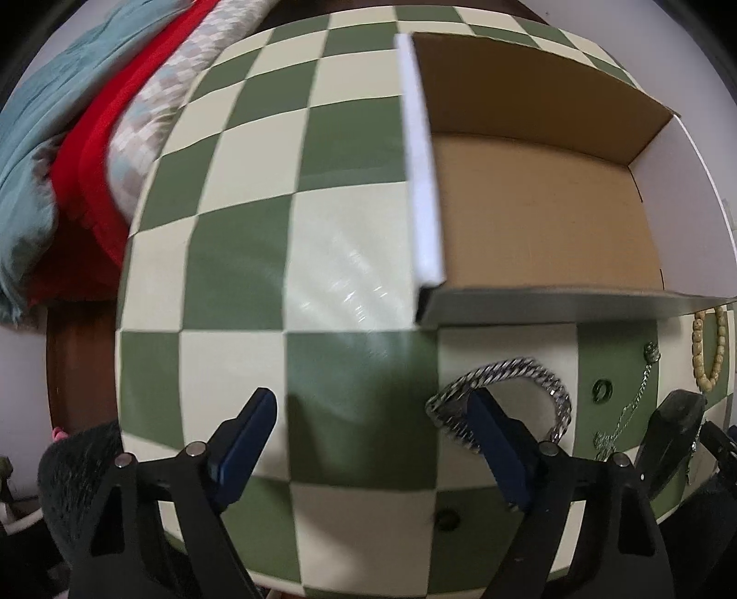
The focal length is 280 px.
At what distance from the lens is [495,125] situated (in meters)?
0.13

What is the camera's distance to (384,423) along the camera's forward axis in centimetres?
12.5

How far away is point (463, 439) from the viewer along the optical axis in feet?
0.39

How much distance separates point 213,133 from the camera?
0.563ft

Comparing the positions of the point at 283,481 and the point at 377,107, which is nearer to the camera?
the point at 283,481

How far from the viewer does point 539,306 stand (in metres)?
0.08

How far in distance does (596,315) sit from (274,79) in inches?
11.34

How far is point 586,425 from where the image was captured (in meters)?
0.11

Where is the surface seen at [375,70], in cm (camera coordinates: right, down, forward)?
(0.4, -19.0, 16.1)

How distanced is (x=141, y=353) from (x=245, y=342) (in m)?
0.10

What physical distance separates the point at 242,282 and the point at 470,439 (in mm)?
143

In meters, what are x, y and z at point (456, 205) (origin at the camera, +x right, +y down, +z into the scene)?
(0.044, -0.056, 0.134)

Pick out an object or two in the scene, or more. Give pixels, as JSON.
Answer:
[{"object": "chain bracelet", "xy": [507, 396]}]

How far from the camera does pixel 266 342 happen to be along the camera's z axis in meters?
0.14

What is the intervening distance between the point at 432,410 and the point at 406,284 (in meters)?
0.06

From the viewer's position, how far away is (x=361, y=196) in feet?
0.47

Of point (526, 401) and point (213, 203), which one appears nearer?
point (526, 401)
